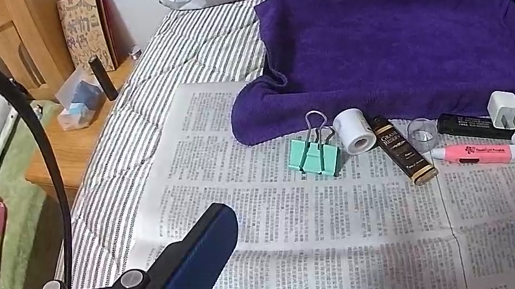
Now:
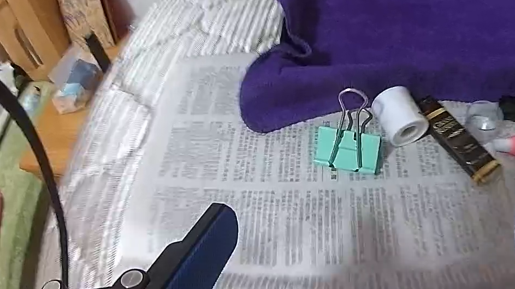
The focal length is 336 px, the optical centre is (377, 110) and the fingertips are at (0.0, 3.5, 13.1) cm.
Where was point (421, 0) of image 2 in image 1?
[385, 35]
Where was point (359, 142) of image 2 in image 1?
[322, 151]
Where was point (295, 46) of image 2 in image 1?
[274, 78]
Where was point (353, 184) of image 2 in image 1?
[318, 183]
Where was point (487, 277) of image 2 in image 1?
[417, 252]
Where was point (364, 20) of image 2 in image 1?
[334, 55]
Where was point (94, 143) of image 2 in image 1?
[109, 153]
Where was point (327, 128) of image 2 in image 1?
[298, 141]
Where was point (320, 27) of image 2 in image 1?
[296, 61]
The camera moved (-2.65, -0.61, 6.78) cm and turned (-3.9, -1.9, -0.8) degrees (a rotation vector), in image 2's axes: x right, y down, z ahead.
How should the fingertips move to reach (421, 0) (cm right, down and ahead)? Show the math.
In image 1: (385, 35)
Lens distortion: too large to triangulate
Depth ≈ 34.3 cm
Right of the camera ≈ 4.8 cm
Down from the camera ≈ -11.8 cm
From the fingertips = (right, down, depth) − fingertips = (4.8, -11.8, 34.3) − (0.0, 3.5, 13.1) = (4.8, -15.3, 21.2) cm
Between the fingers? no
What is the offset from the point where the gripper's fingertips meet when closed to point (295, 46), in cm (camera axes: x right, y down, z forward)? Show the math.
In image 1: (274, 78)
Lens distortion: small
With the camera's turn undone = (274, 78) rotated by (3.9, 1.9, 0.8) degrees = (286, 54)
Disparity in x = 286 − 295 = -9 px, too small to triangulate
Depth ≈ 25.7 cm
Right of the camera ≈ -6.5 cm
Down from the camera ≈ -5.1 cm
From the fingertips = (right, down, depth) − fingertips = (-6.5, -5.1, 25.7) − (0.0, 3.5, 13.1) = (-6.5, -8.6, 12.6) cm
Between the fingers? no
